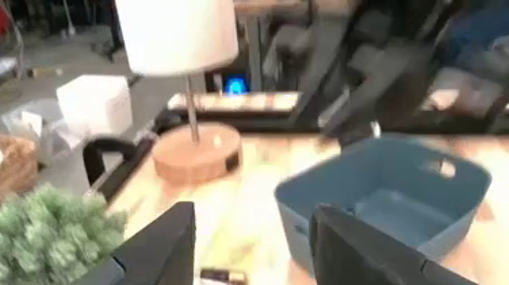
**Question:** If a pointer landed on the potted plant seen at (31,245) when it was meant for the Duracell battery seen at (221,282), which direction would correct it, right or left?
A) right B) left
**Answer:** A) right

**Question:** Is it true or false that the Duracell battery seen at (221,282) lies on the side of the potted plant seen at (31,245) opposite the right?
A) false B) true
**Answer:** A) false

